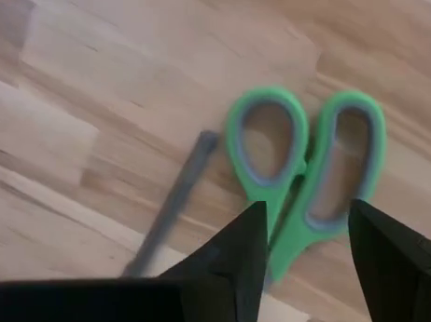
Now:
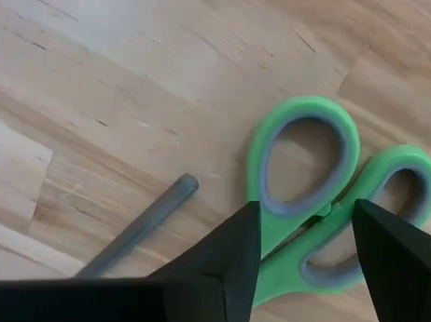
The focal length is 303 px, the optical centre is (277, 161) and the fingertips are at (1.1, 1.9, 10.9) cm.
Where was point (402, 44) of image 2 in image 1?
[365, 29]
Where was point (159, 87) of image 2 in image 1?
[181, 73]
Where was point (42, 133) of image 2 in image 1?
[90, 114]
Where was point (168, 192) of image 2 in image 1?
[193, 150]
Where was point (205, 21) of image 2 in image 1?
[214, 22]
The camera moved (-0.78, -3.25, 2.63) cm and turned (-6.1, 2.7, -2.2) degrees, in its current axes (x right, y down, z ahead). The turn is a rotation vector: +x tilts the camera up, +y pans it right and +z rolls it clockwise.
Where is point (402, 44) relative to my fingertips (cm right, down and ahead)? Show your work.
Match in image 1: (365, 29)
Lens distortion: small
Corrected for the turn = (365, 29) rotated by (6.1, -2.7, 2.2) degrees = (360, -6)
Disparity in y = -6 − 44 = -50 px
Pixels from centre = -6 − 161 = -167 px
Depth = (focal length × move down − pixels from centre × move ahead) / disparity = (303 × (-3.25) − (-167) × 2.63) / (-50) = (-984.75 − (-439.21)) / (-50) = -545.54 / (-50) = 10.9 cm
Right of the camera = (x − centre x) × depth / focal length = (402 − 277) × 10.9 / 303 = 4.5 cm
Down from the camera = (y − centre y) × depth / focal length = (44 − 161) × 10.9 / 303 = -4.2 cm
From the fingertips = (right, down, depth) − fingertips = (4.5, -4.2, 10.9) − (1.1, 1.9, 10.9) = (3.4, -6.1, 0.0) cm
Between the fingers? no
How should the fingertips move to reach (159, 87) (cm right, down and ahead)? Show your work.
Match in image 1: (181, 73)
Lens distortion: small
Corrected for the turn = (181, 73) rotated by (6.1, -2.7, 2.2) degrees = (165, 31)
Disparity in y = 31 − 87 = -56 px
Pixels from centre = 31 − 161 = -130 px
Depth = (focal length × move down − pixels from centre × move ahead) / disparity = (303 × (-3.25) − (-130) × 2.63) / (-56) = (-984.75 − (-341.9)) / (-56) = -642.85 / (-56) = 11.5 cm
Right of the camera = (x − centre x) × depth / focal length = (159 − 277) × 11.5 / 303 = -4.5 cm
Down from the camera = (y − centre y) × depth / focal length = (87 − 161) × 11.5 / 303 = -2.8 cm
From the fingertips = (right, down, depth) − fingertips = (-4.5, -2.8, 11.5) − (1.1, 1.9, 10.9) = (-5.6, -4.7, 0.6) cm
Between the fingers? no
